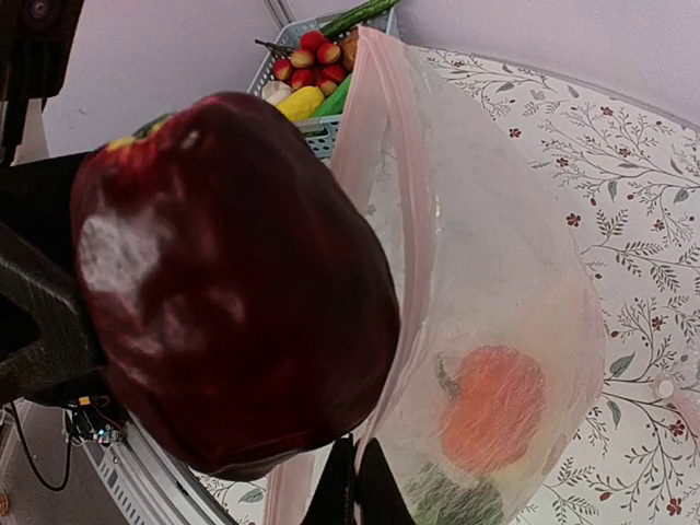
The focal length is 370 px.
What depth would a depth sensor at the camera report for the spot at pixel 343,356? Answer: The z-distance from the camera to the spot at pixel 343,356 is 0.064 metres.
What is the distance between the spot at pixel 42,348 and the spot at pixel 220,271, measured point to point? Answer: The 3D distance between the spot at pixel 42,348 and the spot at pixel 220,271 comes to 0.045 metres.
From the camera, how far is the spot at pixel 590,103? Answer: Measured from the camera, the spot at pixel 590,103 is 0.409 metres away.
